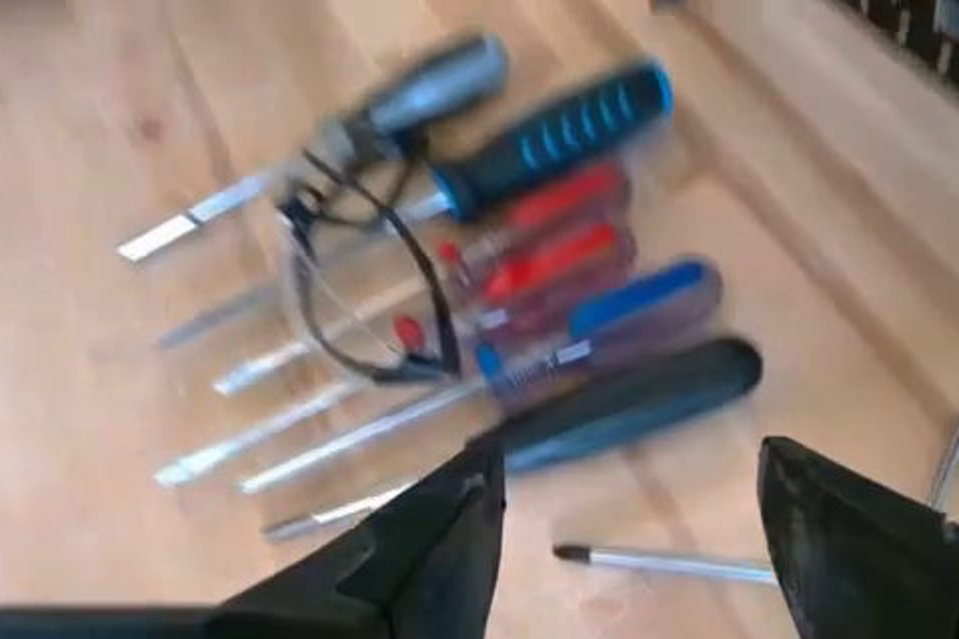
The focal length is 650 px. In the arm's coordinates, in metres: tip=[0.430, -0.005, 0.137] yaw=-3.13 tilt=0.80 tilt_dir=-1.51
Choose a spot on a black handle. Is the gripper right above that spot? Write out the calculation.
Black handle: pixel (599, 117)
Going straight down, the gripper lands at: (621, 579)
Offset right in the image ≈ -0.004 m
Offset up in the image ≈ 0.199 m
Image right, in the arm's axes = (cos(yaw), sin(yaw)) = (cos(-3.13), sin(-3.13)) = (-1.000, -0.012)
Image up, in the arm's axes = (-sin(yaw), cos(yaw)) = (0.012, -1.000)
Move = offset right · image right + offset up · image up = -0.004 · (-1.000, -0.012) + 0.199 · (0.012, -1.000) = (0.006, -0.199) m
Goal = tip + move = (0.430, -0.005) + (0.006, -0.199) = (0.436, -0.204) m
Distance to move = √(0.006² + (-0.199)²) = 0.199 m
Lined up (within 0.02 m)? 0.199 ≥ 0.02, so no
